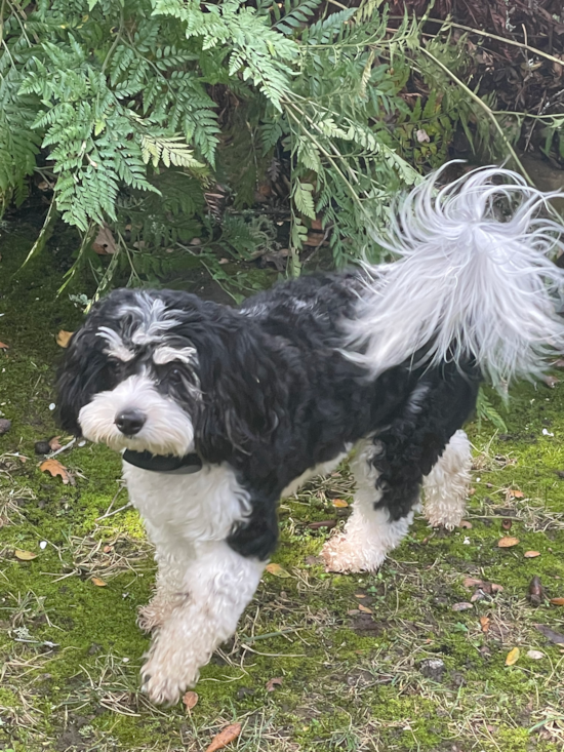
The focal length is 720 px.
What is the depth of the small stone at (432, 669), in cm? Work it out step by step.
Endpoints: (419, 669), (446, 669)
Physical size ≈ 10.4 cm
Size in the image = 446 - 419 = 27 px
Distance = focal length × physical size / size in the image = 720 × 10.4 / 27 = 277.3 cm
